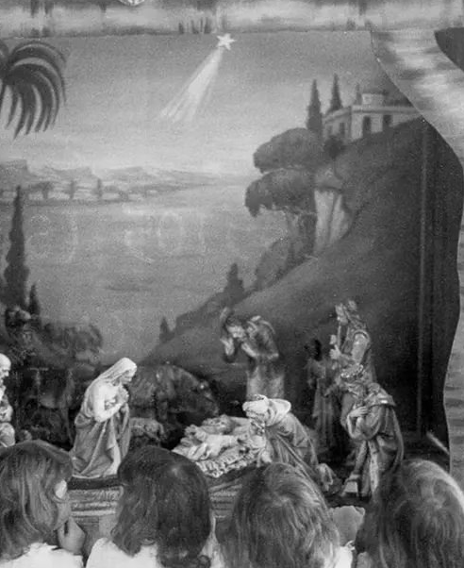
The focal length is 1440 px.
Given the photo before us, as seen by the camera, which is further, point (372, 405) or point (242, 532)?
point (372, 405)

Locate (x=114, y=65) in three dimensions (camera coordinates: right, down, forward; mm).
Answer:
(-500, -926, 6147)

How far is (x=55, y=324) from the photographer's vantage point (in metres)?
6.24

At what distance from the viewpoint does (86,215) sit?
6.20 meters

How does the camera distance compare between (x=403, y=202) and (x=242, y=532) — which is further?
(x=403, y=202)

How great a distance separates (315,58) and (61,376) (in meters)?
1.75

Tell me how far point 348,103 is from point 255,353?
114 centimetres

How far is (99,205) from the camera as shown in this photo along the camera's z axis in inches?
244

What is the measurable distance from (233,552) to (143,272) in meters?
2.45

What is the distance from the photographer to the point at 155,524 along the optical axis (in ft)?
13.1

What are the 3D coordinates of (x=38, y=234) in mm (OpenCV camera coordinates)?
(-840, -215, 6211)

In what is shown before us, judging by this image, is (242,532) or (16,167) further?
(16,167)

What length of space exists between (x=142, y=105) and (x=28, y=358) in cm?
120

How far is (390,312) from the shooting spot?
6328 mm

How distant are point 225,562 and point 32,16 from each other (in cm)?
242

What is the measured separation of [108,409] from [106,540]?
6.40 ft

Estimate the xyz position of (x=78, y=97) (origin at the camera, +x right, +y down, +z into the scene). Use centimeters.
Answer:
(-65, -79, 615)

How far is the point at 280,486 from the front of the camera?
13.1 ft

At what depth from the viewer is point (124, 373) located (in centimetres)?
605

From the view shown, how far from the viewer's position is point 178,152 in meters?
6.20

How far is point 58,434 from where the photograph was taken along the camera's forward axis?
20.5ft
